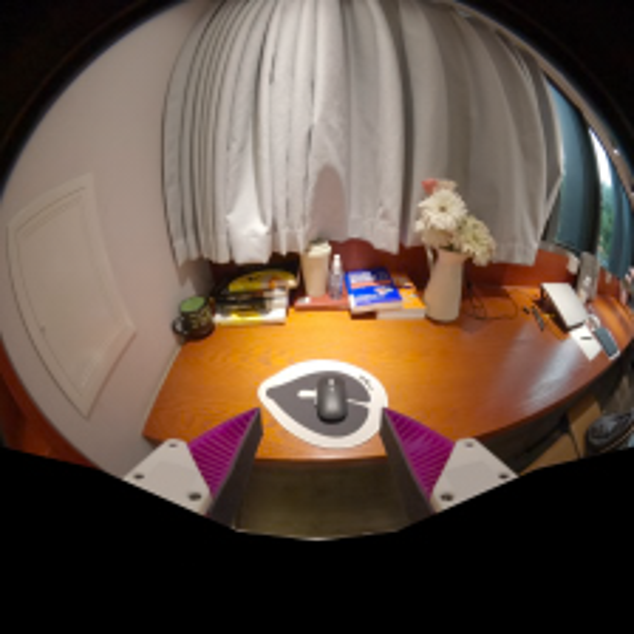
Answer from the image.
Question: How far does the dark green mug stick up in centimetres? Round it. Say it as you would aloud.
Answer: Ten centimetres.

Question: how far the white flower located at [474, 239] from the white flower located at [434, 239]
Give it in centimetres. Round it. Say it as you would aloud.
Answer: Ten centimetres.

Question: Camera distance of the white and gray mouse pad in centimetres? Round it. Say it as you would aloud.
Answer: Forty-nine centimetres.

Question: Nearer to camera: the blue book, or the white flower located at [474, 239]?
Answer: The white flower.

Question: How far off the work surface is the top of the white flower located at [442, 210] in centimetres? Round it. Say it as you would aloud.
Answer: Thirty-six centimetres.

